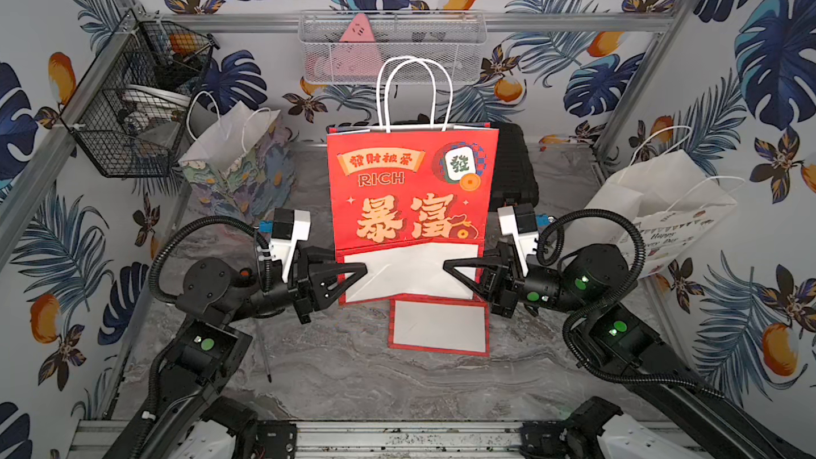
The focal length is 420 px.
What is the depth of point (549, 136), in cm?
125.7
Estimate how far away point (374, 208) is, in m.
0.560
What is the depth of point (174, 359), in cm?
52.3
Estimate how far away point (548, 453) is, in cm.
74.8
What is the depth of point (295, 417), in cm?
79.8
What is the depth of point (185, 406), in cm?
48.7
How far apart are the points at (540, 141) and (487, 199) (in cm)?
81.4
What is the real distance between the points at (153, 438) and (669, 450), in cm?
65.2
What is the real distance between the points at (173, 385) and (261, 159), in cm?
52.2
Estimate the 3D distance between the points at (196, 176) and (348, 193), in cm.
47.2
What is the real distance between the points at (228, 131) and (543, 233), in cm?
71.1
